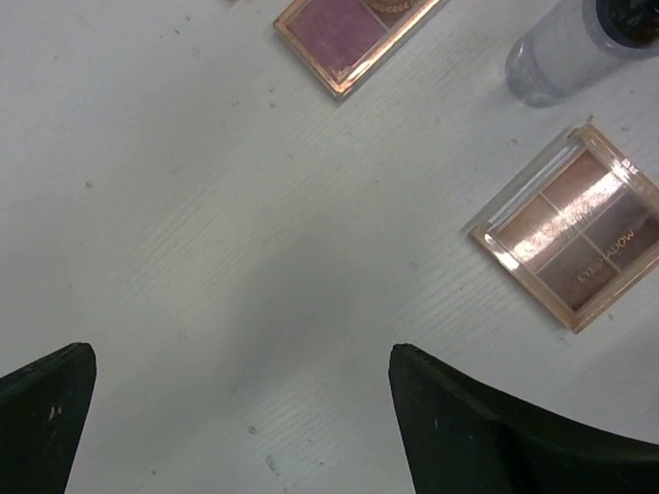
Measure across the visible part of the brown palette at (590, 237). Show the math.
Physical span ~ 7.1 cm
Edge pixels: (523, 170), (635, 282)
Span in pixels = sqrt((635 - 523)**2 + (282 - 170)**2) = 158 px
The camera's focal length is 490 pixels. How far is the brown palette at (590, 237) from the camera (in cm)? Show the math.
Distance from the camera = focal length * physical span / span in pixels = 490 * 7.1 / 158 = 22.0 cm
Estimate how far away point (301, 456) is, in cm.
25.9
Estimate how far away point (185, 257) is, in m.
0.252
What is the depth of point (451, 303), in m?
0.238
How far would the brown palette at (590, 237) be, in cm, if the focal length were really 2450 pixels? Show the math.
Distance from the camera = focal length * physical span / span in pixels = 2450 * 7.1 / 158 = 110.1 cm
